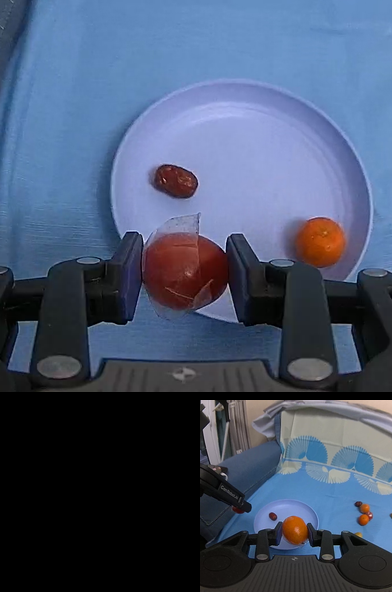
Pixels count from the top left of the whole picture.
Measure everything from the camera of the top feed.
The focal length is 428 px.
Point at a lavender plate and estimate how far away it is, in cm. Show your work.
Location: (258, 128)
Endpoints: (120, 142), (370, 197)
Span in the image = √((370 - 120)² + (197 - 142)²) = 256 px
Actual span ≈ 19.8 cm
Distance from the camera = focal length × actual span / span in the image = 428 × 19.8 / 256 = 33.1 cm
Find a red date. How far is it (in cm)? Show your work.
Location: (175, 181)
Endpoints: (153, 172), (196, 190)
Span in the image = √((196 - 153)² + (190 - 172)²) = 47 px
Actual span ≈ 3.4 cm
Distance from the camera = focal length × actual span / span in the image = 428 × 3.4 / 47 = 31.0 cm
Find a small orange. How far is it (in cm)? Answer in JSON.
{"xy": [319, 241], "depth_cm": 28.6}
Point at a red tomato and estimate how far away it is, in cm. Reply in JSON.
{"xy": [185, 272], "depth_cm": 12.8}
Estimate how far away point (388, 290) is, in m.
0.086
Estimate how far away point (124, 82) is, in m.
0.379
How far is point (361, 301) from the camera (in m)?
0.089
